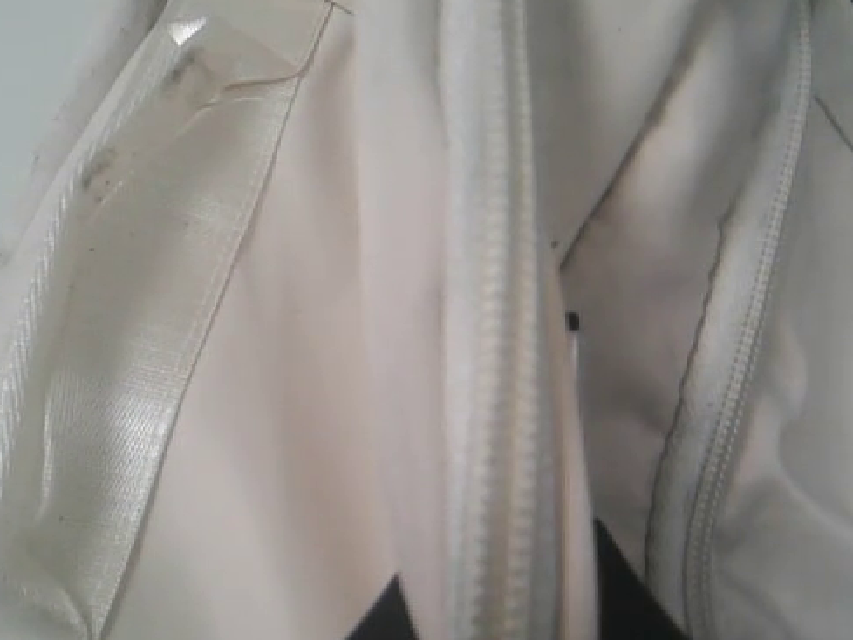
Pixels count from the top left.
### Give me the side offset to the shiny strap located at (102, 410), measured from the fingertips.
1: left 8.9cm
2: right 8.9cm
1

### Find: distance between gripper tips and the zipper located at (506, 410).
1: 3.8cm
2: 21.3cm
3: 12.0cm
4: 6.7cm
1

### Determine the axial distance between the fingertips and the shiny strap located at (102, 410).
1: 1.7cm
2: 7.2cm
3: 14.9cm
4: 3.5cm
2

